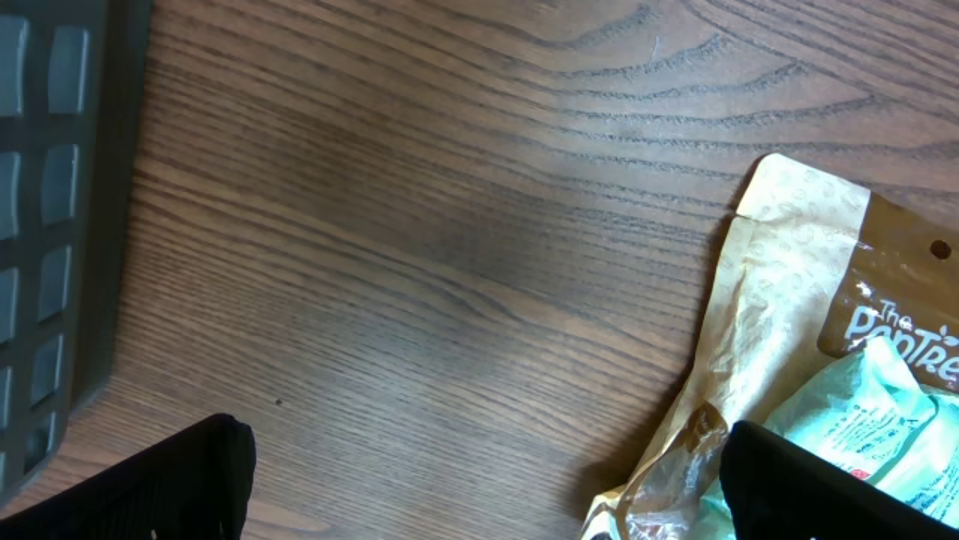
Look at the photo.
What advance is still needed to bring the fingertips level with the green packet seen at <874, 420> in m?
Around 0.057 meters to go.
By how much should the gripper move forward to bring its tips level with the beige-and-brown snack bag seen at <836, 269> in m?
Approx. 0.101 meters.
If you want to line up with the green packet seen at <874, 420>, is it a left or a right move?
Right, judging by the image.
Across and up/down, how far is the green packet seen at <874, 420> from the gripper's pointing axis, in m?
It's 0.137 meters to the right and 0.048 meters down in the gripper's frame.
